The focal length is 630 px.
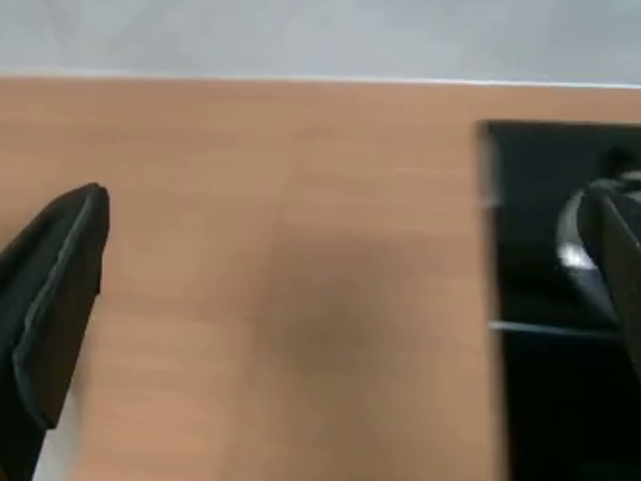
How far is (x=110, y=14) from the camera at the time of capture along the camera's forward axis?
0.702 metres

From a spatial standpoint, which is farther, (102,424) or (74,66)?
(74,66)

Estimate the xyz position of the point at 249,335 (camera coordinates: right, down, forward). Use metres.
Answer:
(-0.060, 0.080, 0.534)

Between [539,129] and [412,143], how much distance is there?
124 millimetres

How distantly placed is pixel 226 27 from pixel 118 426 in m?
0.436

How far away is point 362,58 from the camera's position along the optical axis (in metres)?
0.703

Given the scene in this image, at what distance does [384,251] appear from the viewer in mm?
566

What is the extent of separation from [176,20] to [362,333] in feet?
1.368

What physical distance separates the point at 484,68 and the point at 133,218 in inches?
16.13

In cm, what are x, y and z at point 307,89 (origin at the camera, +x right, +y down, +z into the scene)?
(-1.5, -16.8, 69.0)

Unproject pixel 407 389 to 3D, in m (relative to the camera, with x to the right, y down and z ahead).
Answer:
(0.067, 0.115, 0.495)

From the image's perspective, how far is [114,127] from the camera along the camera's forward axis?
69.2cm

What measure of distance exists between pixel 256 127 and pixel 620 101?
376 mm

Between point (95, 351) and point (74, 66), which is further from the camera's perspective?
point (74, 66)

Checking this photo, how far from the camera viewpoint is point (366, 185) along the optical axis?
0.611 meters

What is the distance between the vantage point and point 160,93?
0.715 m

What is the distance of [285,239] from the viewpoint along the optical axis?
0.584 meters

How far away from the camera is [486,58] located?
0.685 metres

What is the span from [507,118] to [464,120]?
4.2 cm

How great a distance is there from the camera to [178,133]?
67.7 centimetres
